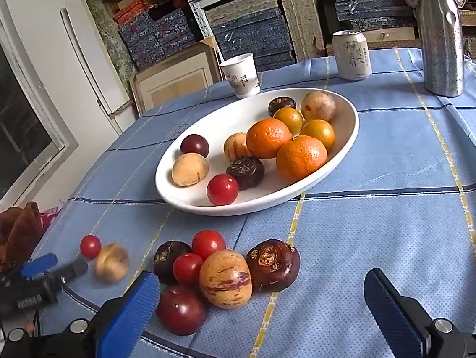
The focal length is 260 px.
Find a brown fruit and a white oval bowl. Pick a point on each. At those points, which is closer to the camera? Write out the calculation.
Brown fruit: pixel (274, 265), depth ≈ 18.1 cm
White oval bowl: pixel (337, 161), depth ≈ 21.8 cm
Depths: 18.1 < 21.8
Closer: brown fruit
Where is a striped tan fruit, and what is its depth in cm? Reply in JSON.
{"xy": [226, 279], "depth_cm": 16.4}
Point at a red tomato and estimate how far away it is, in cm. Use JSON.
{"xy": [90, 246], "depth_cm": 27.9}
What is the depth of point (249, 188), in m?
0.267
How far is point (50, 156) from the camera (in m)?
1.066
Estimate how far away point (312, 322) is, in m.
0.159
